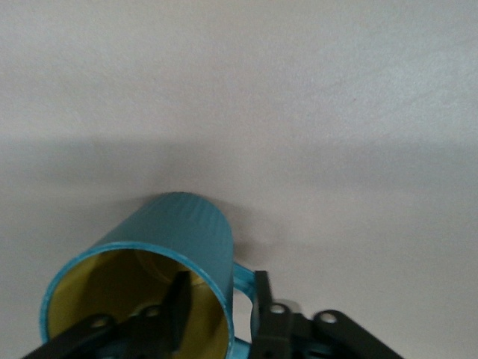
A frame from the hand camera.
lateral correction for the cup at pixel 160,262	left
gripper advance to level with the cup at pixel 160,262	4.6 centimeters
